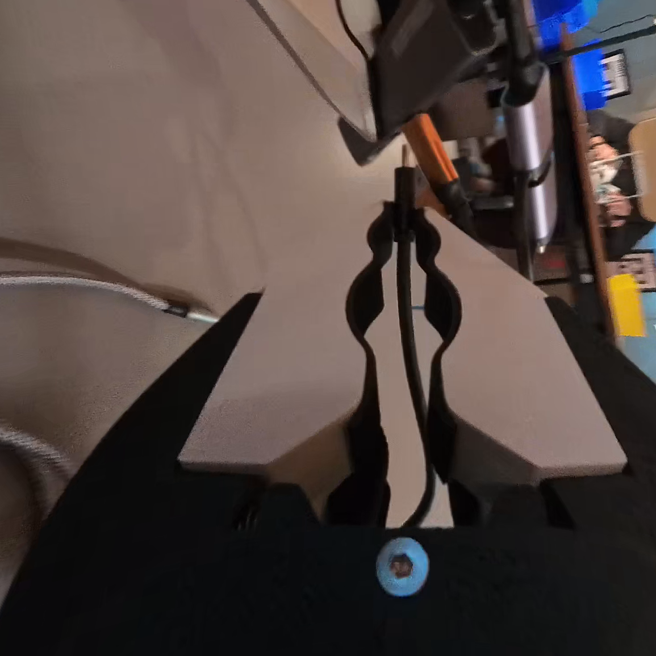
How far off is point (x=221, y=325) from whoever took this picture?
Approximately 95 millimetres.

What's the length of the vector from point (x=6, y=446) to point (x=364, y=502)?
187 millimetres

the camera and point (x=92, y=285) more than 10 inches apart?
No

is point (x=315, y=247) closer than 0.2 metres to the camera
No

